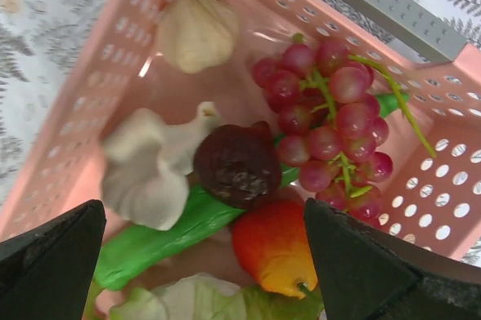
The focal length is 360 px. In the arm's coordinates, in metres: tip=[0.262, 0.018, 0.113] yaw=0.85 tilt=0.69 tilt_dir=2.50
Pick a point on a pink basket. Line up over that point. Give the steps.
Pink basket: at (480, 112)
Spot straight below the gripper: (209, 182)
Offset right in the image: about 0.141 m
Offset up in the image: about 0.038 m
Image right, in the arm's axes = (cos(yaw), sin(yaw)) = (cos(0.85), sin(0.85)) = (0.660, 0.751)
Image up, in the arm's axes = (-sin(yaw), cos(yaw)) = (-0.751, 0.660)
Move = offset right * image right + offset up * image up = 0.141 * (0.660, 0.751) + 0.038 * (-0.751, 0.660) = (0.065, 0.131) m
Goal = tip + move = (0.262, 0.018) + (0.065, 0.131) = (0.327, 0.149) m
Distance to move = sqrt(0.065^2 + 0.131^2) = 0.146 m
Lined up before the move (within 0.02 m)? 0.146 >= 0.02, so no
